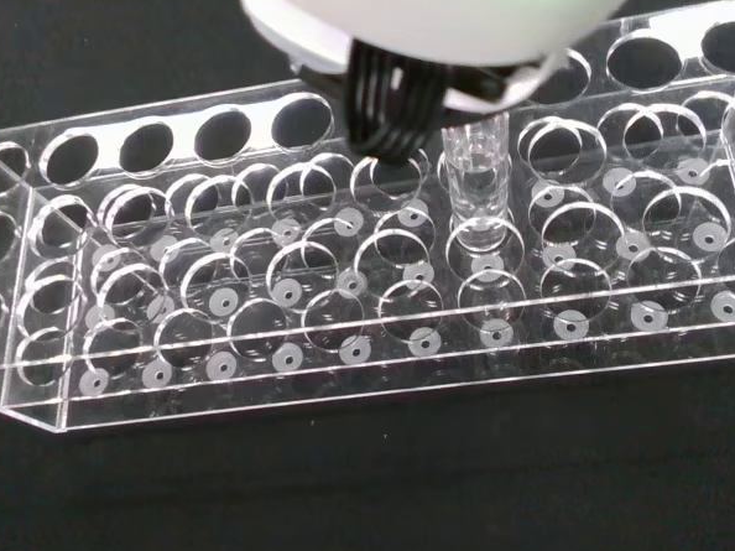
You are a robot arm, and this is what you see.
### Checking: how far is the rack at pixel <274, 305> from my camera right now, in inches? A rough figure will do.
From the lens, the rack at pixel <274, 305> is about 10 in away.

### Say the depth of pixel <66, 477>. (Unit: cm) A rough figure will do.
The camera sees pixel <66, 477> at a depth of 26 cm.

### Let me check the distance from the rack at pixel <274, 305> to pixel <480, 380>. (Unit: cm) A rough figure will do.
The segment joining the rack at pixel <274, 305> and pixel <480, 380> has a length of 8 cm.

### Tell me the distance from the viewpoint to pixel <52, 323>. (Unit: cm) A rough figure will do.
The depth of pixel <52, 323> is 27 cm.

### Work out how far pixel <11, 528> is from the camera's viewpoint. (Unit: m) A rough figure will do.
The distance between the lens and pixel <11, 528> is 0.26 m.

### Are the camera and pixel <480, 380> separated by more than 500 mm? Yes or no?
No.

